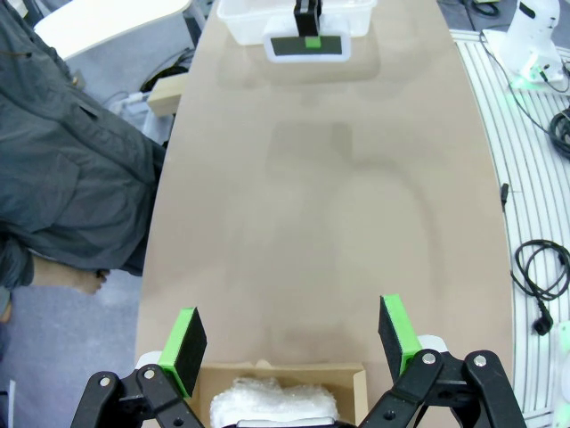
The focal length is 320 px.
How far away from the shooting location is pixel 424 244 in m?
0.454

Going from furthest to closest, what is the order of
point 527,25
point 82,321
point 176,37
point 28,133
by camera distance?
point 176,37
point 82,321
point 527,25
point 28,133

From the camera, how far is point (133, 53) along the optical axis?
1.901m

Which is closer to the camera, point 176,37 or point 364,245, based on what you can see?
point 364,245

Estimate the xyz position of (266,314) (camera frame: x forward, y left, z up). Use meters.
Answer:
(0.462, 0.031, -0.139)

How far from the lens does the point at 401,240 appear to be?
1.520 feet

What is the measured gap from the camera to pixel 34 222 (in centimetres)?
45.9

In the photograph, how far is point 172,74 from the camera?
184.9 cm

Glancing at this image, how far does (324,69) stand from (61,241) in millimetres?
630

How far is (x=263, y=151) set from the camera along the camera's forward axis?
21.79 inches

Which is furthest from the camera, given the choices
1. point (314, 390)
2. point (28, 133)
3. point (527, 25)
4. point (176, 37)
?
point (176, 37)

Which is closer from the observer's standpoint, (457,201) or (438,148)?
(457,201)

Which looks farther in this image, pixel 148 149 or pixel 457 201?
pixel 148 149

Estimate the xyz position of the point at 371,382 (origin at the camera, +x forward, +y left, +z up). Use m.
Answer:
(0.404, -0.117, -0.228)

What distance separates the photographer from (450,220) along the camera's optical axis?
458 mm

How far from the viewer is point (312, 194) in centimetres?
51.1

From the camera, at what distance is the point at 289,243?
0.491 m

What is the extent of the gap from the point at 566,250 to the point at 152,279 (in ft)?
2.689

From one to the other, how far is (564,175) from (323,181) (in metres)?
0.607

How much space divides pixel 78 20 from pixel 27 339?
1.951 meters

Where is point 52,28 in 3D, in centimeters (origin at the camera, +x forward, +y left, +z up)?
(102.0, 108.6, 88.4)

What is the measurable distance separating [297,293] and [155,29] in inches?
86.11

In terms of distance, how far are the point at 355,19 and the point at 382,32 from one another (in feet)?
0.299
